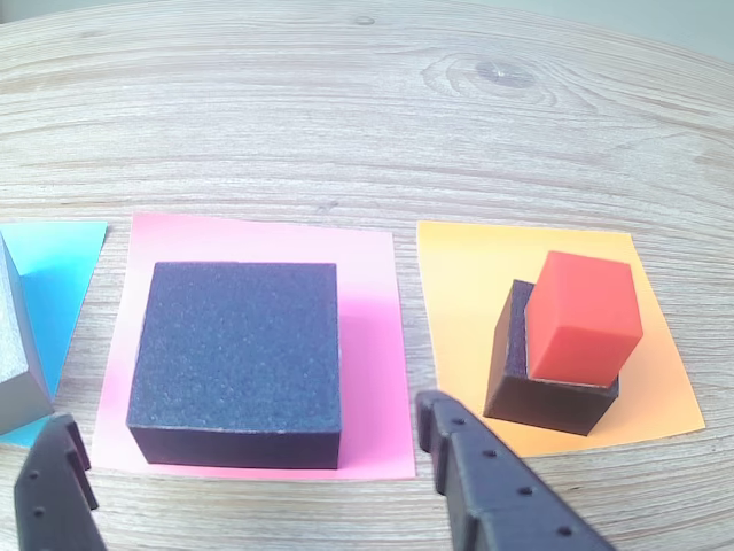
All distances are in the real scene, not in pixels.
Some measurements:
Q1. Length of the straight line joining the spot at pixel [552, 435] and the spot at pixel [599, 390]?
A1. 4.2cm

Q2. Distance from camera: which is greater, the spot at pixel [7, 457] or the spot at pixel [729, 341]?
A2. The spot at pixel [729, 341]

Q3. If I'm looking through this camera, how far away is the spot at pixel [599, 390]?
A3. 19.9cm

